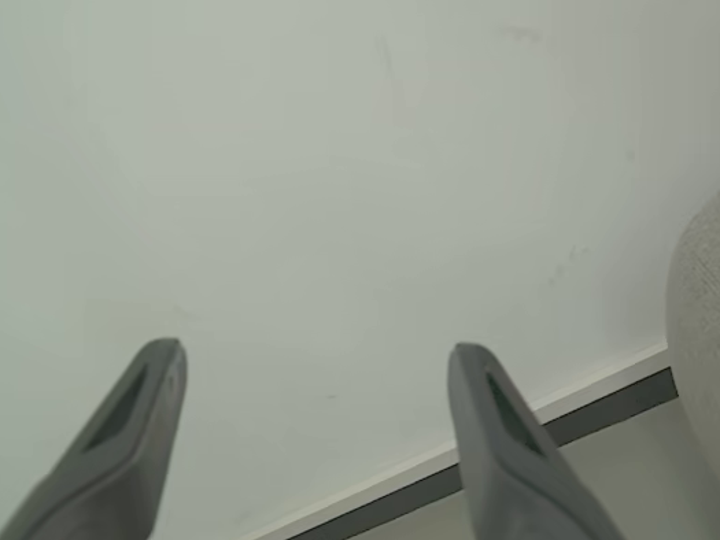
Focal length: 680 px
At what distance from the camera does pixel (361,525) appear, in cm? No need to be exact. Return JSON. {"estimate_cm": 84}
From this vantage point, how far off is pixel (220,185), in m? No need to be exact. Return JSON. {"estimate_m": 0.66}
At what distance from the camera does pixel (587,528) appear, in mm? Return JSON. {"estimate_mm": 75}
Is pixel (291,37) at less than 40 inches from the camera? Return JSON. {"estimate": true}
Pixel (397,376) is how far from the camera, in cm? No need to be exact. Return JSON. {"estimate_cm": 75}
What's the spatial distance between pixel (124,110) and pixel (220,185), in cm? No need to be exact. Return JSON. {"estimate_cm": 11}
